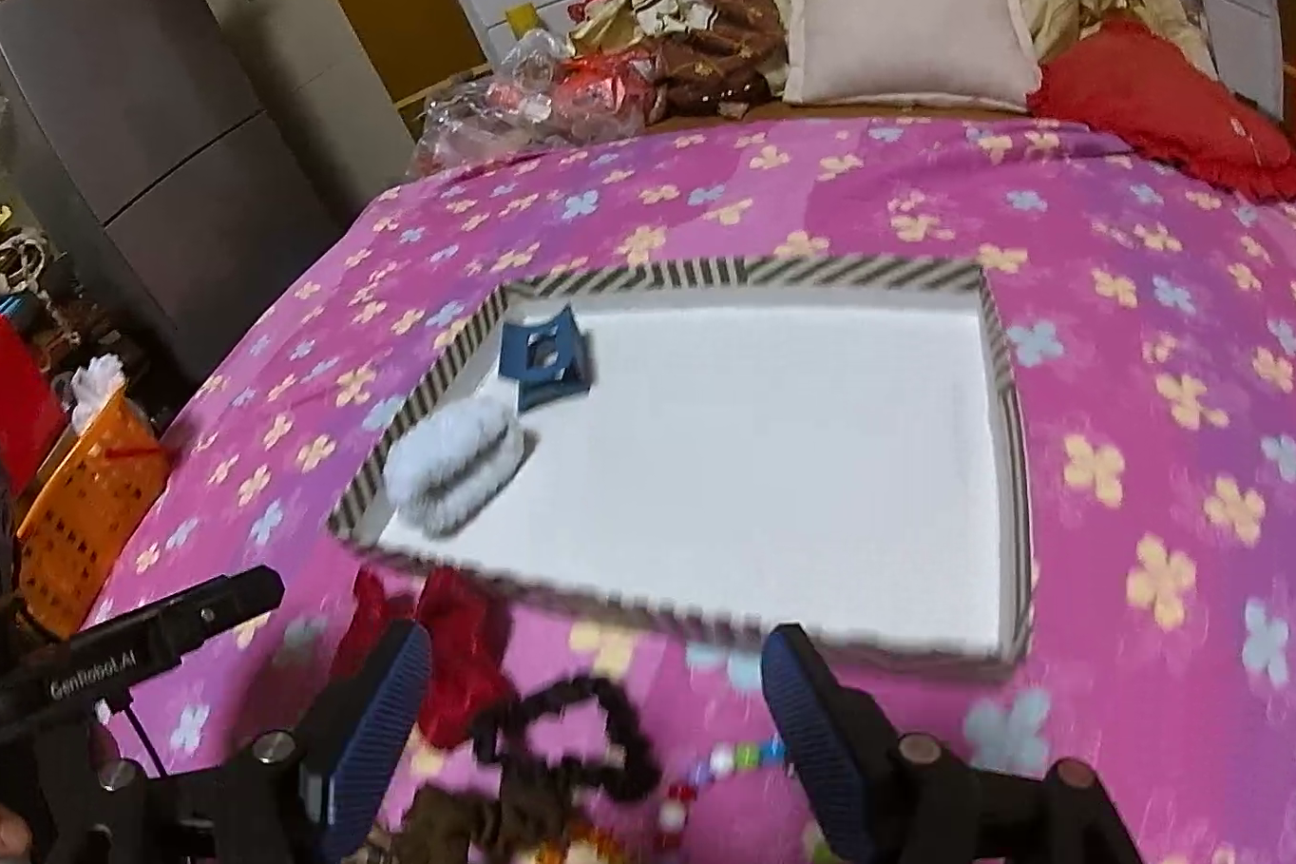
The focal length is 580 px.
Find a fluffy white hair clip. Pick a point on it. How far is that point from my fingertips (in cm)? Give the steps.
Where the fingertips would meet: at (594, 638), depth ≈ 12.9 cm
Fluffy white hair clip: at (457, 463), depth ≈ 30.1 cm
Ahead = object depth - fingertip depth = 30.1 - 12.9 = 17.2 cm
Right of the fingertips ≈ -7.1 cm
Down from the fingertips ≈ -4.4 cm
Total distance = √(ahead² + right² + down²) = √(17.2² + (-7.1)² + (-4.4)²) = 19.1 cm
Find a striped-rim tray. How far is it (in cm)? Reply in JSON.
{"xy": [1009, 435], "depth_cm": 20.1}
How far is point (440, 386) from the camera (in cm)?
37.0
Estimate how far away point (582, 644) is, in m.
0.243
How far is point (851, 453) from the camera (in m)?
0.253
